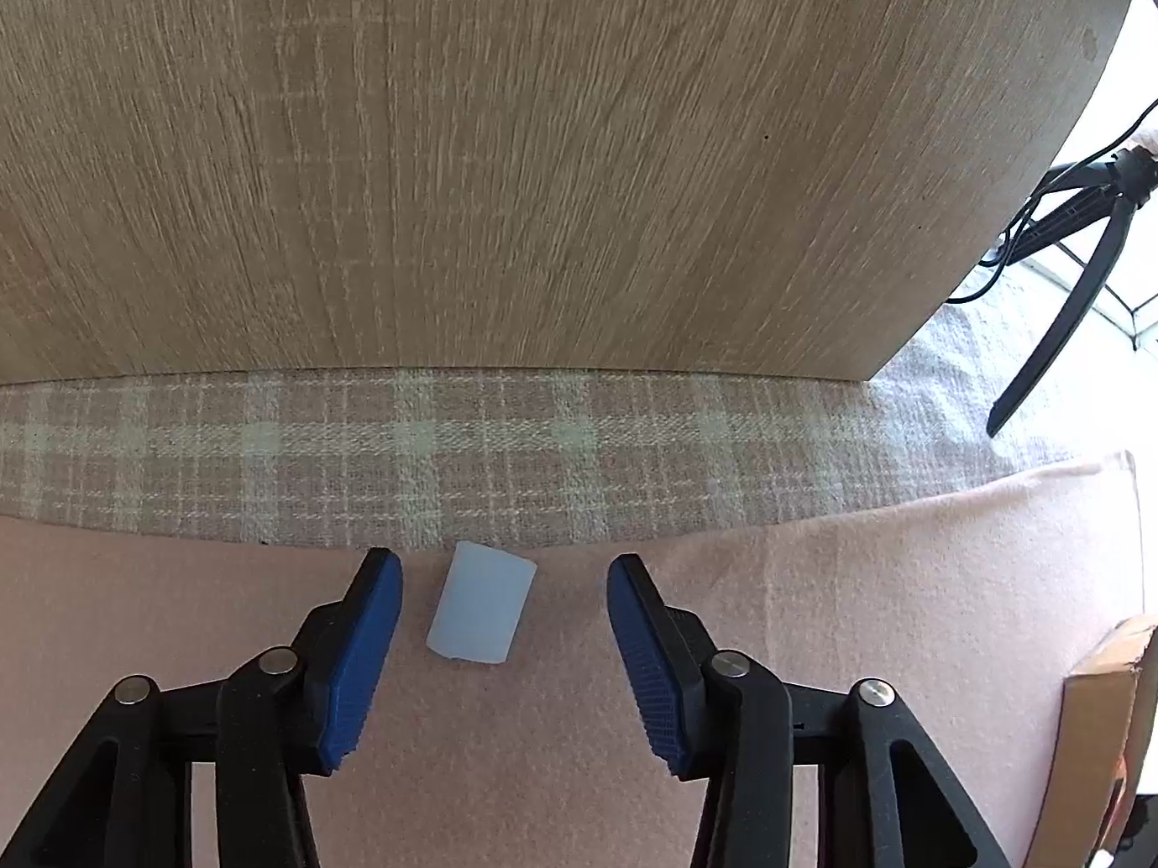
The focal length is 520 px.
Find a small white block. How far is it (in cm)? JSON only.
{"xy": [480, 615], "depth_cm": 12.6}
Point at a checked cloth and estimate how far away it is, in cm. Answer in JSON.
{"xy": [248, 449], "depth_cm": 13.3}
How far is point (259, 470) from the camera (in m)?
0.13
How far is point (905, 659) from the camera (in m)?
0.13
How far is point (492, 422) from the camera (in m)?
0.14
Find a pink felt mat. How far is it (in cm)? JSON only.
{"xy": [81, 609], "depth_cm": 10.9}
